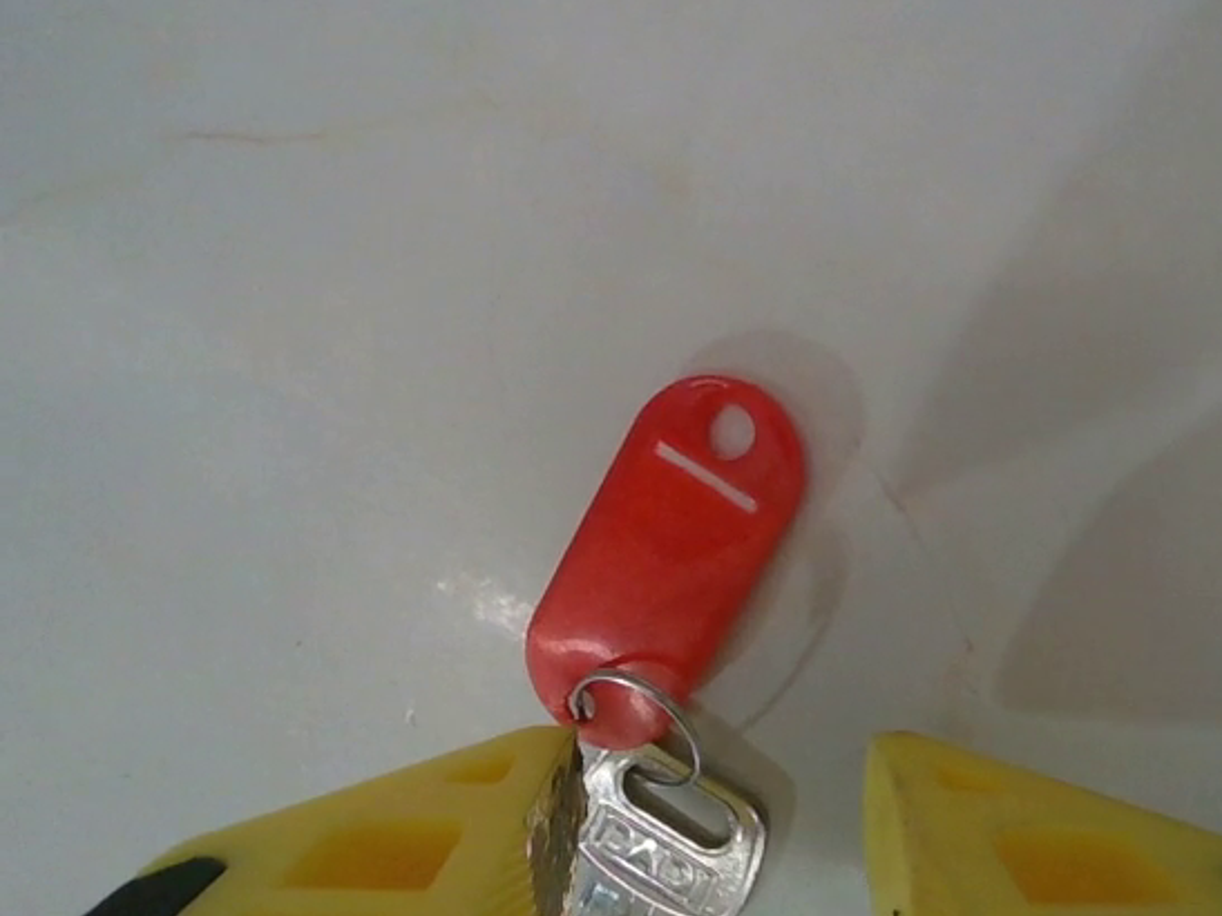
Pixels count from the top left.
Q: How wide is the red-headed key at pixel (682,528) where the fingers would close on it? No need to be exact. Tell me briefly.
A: Probably around 2 cm.
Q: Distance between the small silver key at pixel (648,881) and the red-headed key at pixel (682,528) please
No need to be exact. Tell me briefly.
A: 5 cm or so.
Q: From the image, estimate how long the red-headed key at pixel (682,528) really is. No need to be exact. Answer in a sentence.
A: I'd guess 4 cm.
